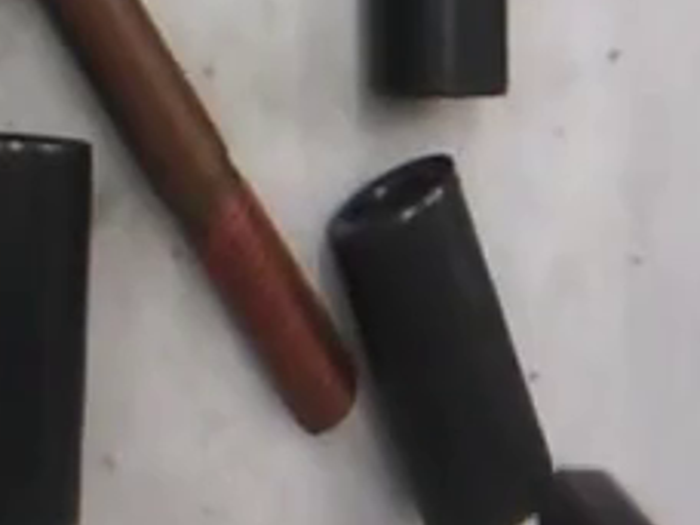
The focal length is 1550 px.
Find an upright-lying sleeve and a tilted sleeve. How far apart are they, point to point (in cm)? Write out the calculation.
Upright-lying sleeve: pixel (10, 336), depth ~ 15.4 cm
Tilted sleeve: pixel (443, 348), depth ~ 16.7 cm
Offset across the image ~ 4.5 cm
Depth offset = 16.7 - 15.4 = 1.3 cm
Total distance = sqrt(offset across the image**2 + depth offset**2) = sqrt(4.5**2 + 1.3**2) = 4.7 cm
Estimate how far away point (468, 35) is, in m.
0.169
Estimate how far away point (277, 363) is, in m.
0.174
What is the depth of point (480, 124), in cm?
18.9
